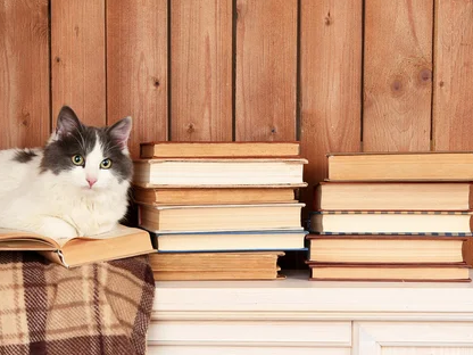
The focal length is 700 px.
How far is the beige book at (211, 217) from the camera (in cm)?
113.4
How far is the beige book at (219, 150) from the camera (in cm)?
113.1
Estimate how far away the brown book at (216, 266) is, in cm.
113.6
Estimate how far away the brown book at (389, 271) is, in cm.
111.7
